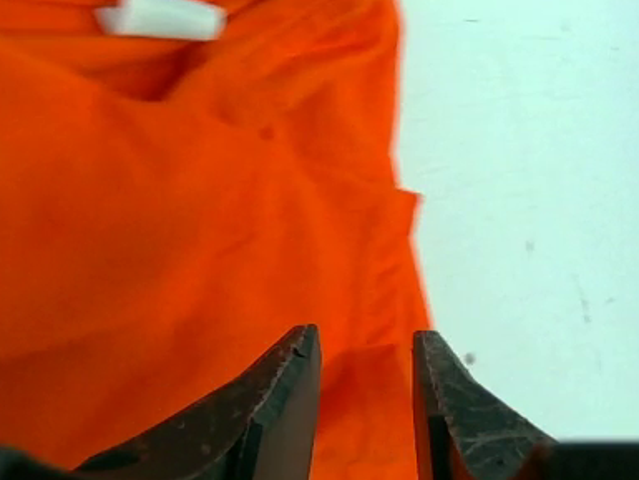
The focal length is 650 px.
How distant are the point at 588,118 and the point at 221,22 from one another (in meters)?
0.259

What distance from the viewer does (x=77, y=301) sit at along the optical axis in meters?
0.170

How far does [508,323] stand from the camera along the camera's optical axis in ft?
1.026

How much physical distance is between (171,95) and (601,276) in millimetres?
291

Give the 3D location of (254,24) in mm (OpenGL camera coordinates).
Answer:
(-19, 66, -205)

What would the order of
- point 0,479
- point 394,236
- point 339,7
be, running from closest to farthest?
point 0,479
point 339,7
point 394,236

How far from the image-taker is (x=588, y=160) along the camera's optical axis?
37.0 cm

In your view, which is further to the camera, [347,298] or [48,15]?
[347,298]

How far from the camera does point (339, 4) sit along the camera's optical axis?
21.7cm

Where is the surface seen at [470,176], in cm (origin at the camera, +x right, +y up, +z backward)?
(7.0, 2.9, -29.8)

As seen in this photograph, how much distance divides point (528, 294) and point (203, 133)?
0.203 m

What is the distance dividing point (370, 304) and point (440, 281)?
5.8 cm

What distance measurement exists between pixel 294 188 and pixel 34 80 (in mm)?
83

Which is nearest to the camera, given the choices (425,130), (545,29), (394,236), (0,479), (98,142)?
(0,479)

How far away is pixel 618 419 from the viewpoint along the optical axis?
0.386m

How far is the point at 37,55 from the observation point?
0.168 metres

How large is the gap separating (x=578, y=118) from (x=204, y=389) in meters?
0.274

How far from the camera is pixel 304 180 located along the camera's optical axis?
220mm

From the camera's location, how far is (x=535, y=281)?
330mm

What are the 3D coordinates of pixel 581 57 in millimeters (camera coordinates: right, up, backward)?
(153, 107, -370)

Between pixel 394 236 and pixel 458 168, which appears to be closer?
pixel 394 236

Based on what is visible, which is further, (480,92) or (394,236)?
(480,92)

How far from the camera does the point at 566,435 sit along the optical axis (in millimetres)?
345
